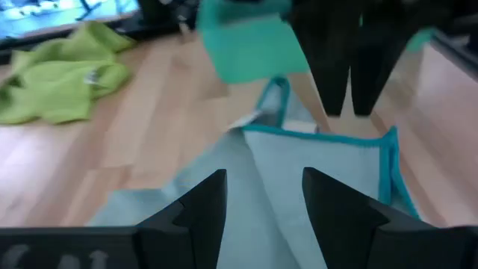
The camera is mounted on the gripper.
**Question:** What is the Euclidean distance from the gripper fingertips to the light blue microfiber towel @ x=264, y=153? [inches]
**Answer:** 2.9 in

